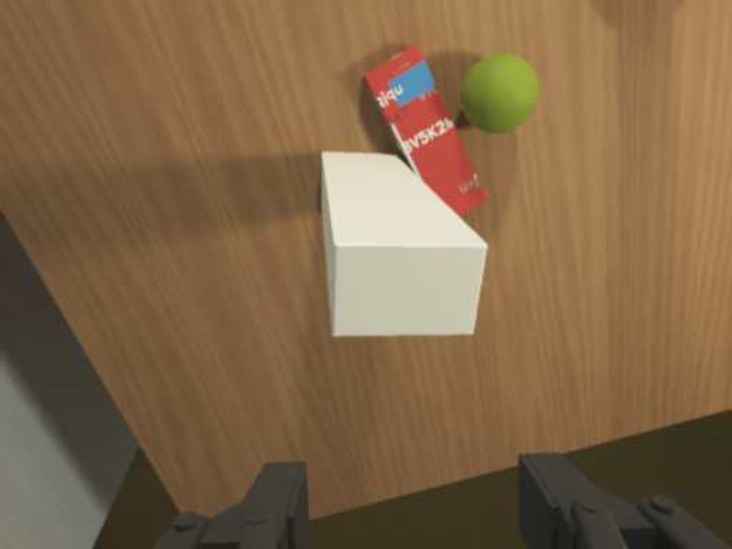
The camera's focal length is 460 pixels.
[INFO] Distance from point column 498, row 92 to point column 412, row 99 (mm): 65 mm
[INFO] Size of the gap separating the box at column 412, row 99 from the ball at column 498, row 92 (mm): 10 mm
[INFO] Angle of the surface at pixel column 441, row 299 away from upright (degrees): 90°
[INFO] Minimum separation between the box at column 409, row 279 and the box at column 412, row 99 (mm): 6 mm
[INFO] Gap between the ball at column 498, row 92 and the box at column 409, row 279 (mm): 60 mm
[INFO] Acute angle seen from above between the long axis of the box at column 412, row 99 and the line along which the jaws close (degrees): 63°
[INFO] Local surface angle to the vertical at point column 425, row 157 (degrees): 90°
